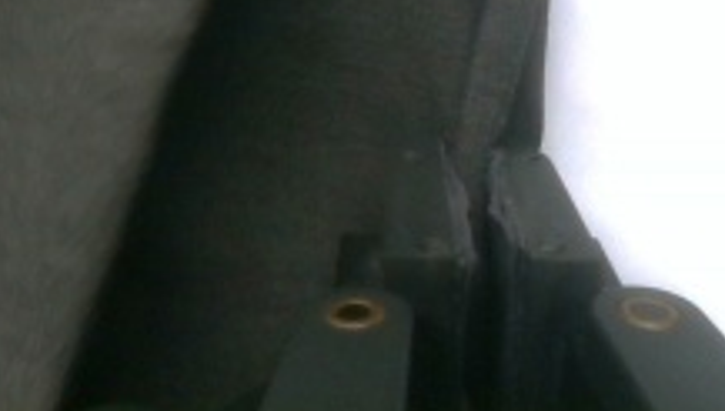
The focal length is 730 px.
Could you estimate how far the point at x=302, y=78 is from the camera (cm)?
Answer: Maybe 12.4 centimeters.
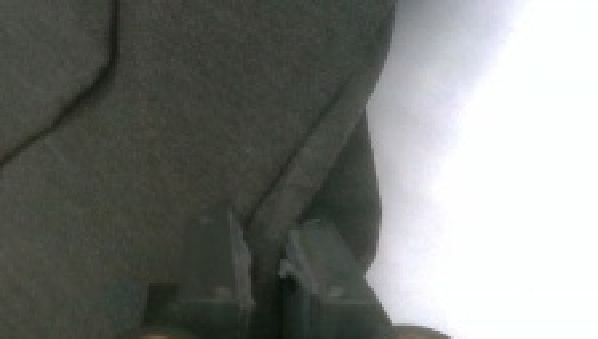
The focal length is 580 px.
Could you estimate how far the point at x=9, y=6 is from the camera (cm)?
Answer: Maybe 16.2 centimeters.
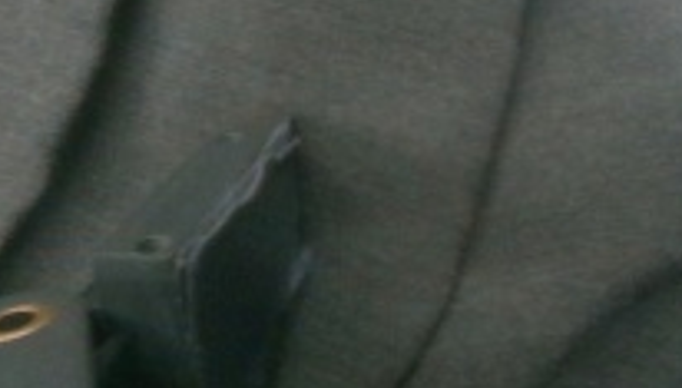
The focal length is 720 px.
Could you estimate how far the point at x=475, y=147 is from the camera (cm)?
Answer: Maybe 10.1 centimeters.
